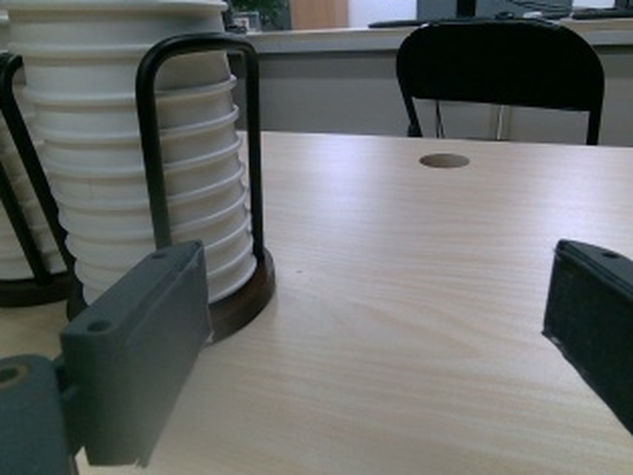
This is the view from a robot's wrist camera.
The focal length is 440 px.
- Kindly provide the distance between point [621, 445] and point [110, 124]. In inches, please.
- 8.5 inches
- From where the camera is, is point [621, 445] the more distant one compared to point [35, 79]? Write 1 for yes and 0 for no.
- 0
- Tell me how far into the scene point [516, 427] sits, measured from the camera. In inches, please.
- 6.1 inches
- Find the distance between point [320, 142] and the camera. In inches, please.
- 20.8 inches
- How much distance separates the camera from point [304, 364] in inches?
- 7.6 inches
